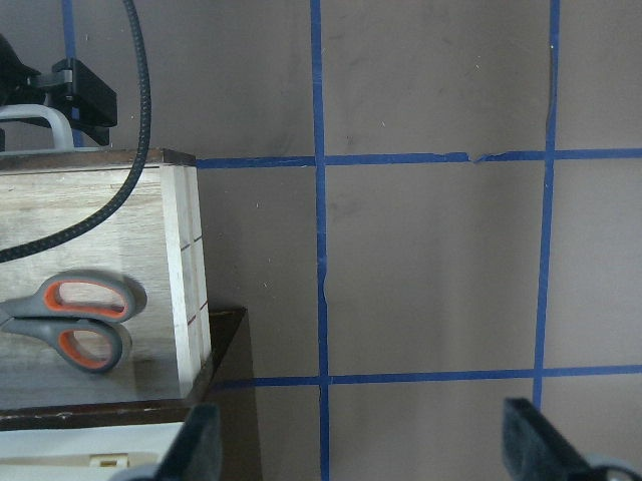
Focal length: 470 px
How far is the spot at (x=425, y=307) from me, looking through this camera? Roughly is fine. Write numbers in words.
fifty-one centimetres

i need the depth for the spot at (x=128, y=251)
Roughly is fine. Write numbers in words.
thirty-seven centimetres

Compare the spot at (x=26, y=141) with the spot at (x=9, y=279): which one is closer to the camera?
the spot at (x=9, y=279)

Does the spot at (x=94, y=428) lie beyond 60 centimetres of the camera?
no

